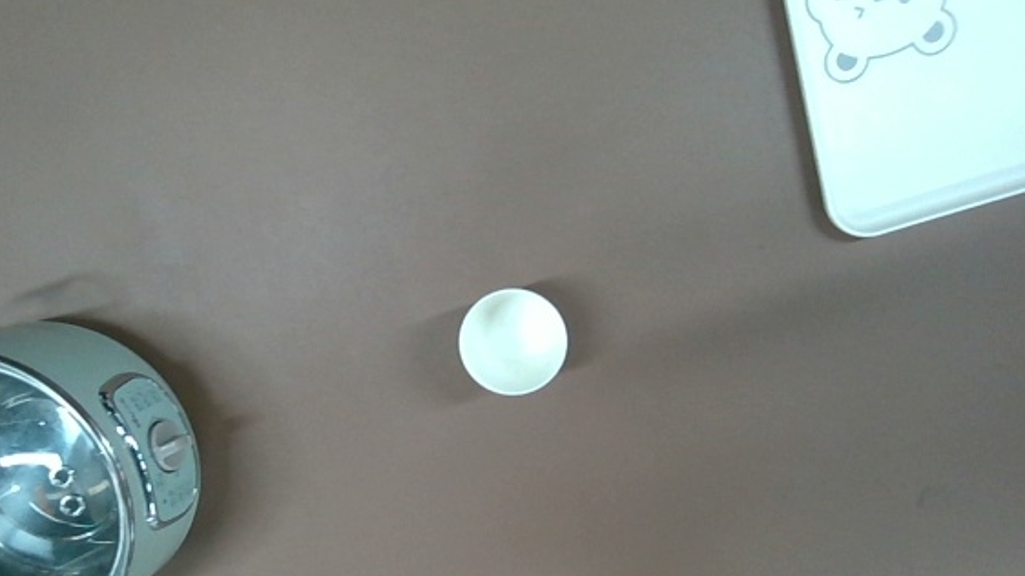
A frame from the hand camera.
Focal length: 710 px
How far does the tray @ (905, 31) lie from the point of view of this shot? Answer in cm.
51.7 cm.
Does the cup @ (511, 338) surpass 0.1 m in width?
No.
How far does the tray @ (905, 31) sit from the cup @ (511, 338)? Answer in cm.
36.8 cm.
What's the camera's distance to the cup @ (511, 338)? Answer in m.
0.530 m.
